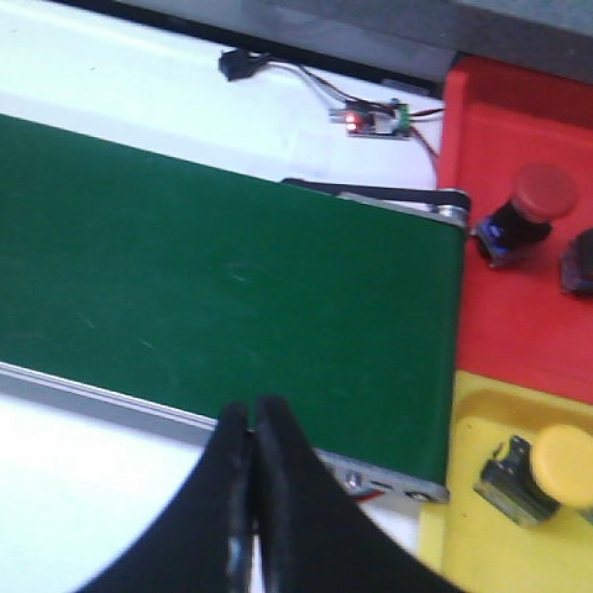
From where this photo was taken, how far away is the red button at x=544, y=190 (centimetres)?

36.1

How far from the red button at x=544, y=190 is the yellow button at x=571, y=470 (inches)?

6.3

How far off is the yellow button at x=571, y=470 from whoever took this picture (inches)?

11.4

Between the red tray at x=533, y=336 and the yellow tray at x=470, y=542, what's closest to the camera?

yellow tray

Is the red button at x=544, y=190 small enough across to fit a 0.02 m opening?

nope

